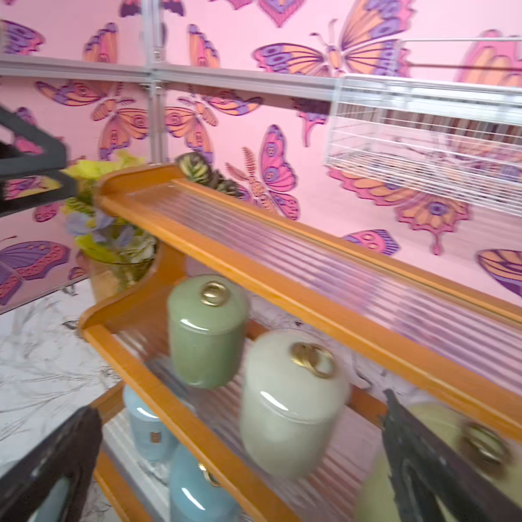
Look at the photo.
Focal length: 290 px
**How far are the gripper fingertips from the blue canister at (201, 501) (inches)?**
8.8 inches

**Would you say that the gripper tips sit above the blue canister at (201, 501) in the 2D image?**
Yes

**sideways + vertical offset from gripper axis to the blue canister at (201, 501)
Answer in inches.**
Left by 1.3 inches; down by 8.1 inches

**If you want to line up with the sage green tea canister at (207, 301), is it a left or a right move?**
Left

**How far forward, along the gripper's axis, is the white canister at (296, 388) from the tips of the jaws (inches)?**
3.0 inches

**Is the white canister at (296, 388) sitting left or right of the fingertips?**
Right

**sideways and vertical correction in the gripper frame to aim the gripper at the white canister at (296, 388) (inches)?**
Right by 1.5 inches; down by 2.9 inches

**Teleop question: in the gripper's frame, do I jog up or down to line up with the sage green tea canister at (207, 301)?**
Down

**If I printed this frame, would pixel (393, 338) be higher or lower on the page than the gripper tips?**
Higher

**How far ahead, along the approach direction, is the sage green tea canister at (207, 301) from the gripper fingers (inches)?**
5.8 inches

